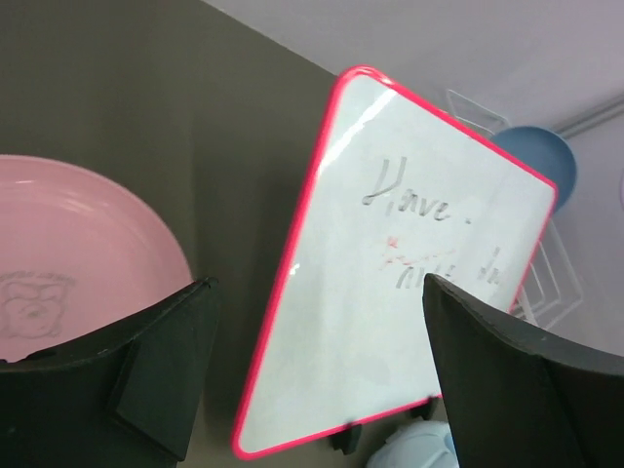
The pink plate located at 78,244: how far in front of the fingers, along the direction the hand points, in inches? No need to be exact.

It's 3 inches.

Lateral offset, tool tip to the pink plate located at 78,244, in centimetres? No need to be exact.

Maybe 17 centimetres left.

